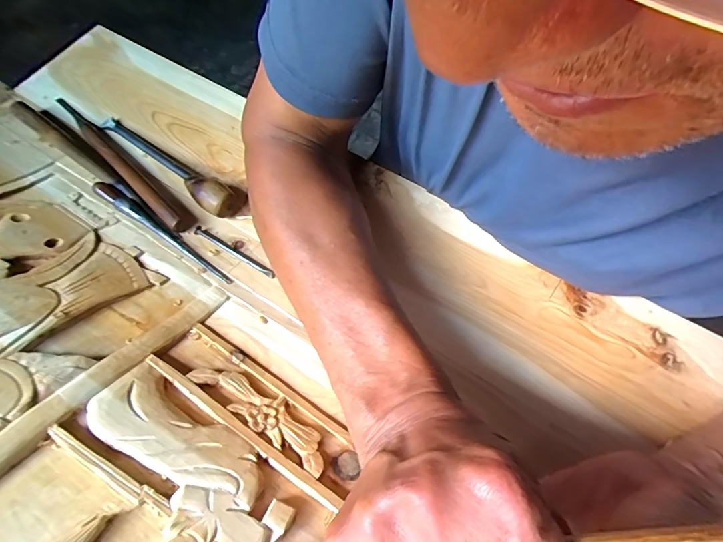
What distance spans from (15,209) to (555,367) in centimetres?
44.7

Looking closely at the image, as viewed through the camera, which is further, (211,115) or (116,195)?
(211,115)

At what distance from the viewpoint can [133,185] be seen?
1.221 feet

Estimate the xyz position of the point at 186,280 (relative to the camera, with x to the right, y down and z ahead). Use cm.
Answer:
(-13.9, 0.8, 33.7)

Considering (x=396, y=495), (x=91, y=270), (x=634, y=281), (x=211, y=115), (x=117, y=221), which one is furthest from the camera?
(x=211, y=115)

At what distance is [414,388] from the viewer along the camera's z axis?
8.62 inches

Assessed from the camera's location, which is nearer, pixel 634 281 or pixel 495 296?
pixel 634 281

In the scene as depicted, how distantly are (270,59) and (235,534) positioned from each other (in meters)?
0.280

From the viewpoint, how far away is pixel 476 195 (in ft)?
1.035

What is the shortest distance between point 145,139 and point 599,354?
453 mm

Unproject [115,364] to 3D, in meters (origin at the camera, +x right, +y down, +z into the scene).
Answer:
(-0.159, 0.061, 0.272)

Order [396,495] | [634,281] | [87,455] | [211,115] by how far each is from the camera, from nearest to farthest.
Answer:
[396,495] < [87,455] < [634,281] < [211,115]

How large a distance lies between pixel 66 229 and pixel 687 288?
1.517ft

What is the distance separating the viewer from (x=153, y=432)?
0.806ft

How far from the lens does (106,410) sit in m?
0.249

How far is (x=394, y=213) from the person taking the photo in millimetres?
379

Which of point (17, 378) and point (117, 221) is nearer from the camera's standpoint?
point (17, 378)

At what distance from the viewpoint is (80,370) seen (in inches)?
10.47

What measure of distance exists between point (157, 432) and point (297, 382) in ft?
0.296

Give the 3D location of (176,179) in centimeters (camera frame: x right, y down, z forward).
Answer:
(-17.3, -8.5, 39.5)

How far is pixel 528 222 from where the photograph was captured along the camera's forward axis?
287 millimetres

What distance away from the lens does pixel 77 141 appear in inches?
15.77

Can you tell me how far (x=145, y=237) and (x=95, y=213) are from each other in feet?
0.173
